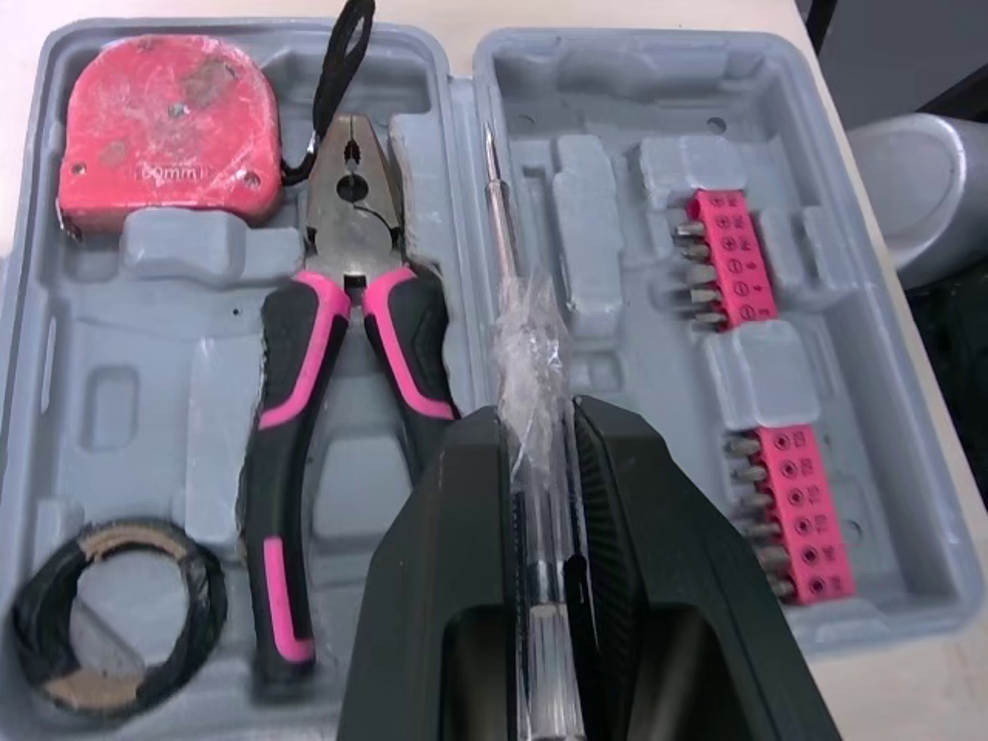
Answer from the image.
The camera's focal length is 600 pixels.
What's the red tape measure's width, in centimetres? Roughly is fine. Answer: 6 centimetres or so.
Work out how far the black tape roll is from the camera's viewpoint. Measure in centimetres. Roughly is fine. Answer: The depth is 14 centimetres.
which one closer to camera, the thin screwdriver or the pliers? Answer: That would be the thin screwdriver.
What's the length of the vector from the pliers to the red tape measure, in centimetres? Roughly is fine. Answer: Just about 7 centimetres.
